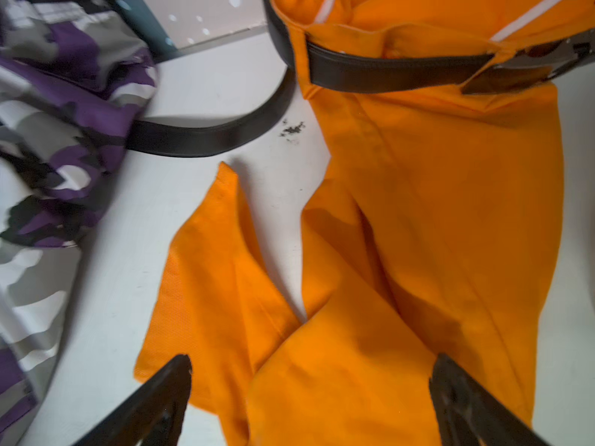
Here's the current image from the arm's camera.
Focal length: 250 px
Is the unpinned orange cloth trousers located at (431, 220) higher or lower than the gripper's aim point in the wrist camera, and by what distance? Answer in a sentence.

For the arm to point straight at the unpinned orange cloth trousers located at (431, 220), its up/down shift in the gripper's own frame is 0.010 metres up.

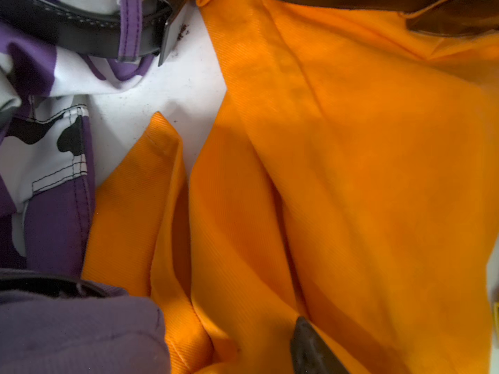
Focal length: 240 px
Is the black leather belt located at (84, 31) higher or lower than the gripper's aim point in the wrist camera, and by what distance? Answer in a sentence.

For the arm to point straight at the black leather belt located at (84, 31), its up/down shift in the gripper's own frame is 0.106 metres up.

